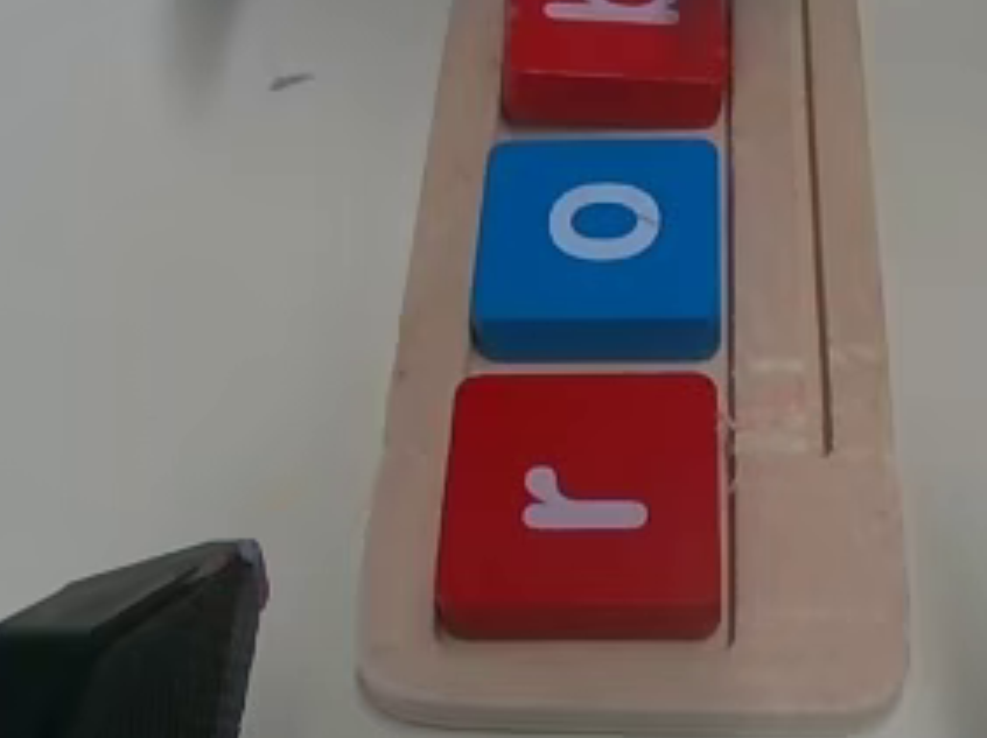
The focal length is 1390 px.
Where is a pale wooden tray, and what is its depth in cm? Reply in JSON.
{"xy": [852, 533], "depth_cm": 14.6}
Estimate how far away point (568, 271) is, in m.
0.16
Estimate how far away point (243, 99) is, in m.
0.20
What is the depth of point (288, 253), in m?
0.18
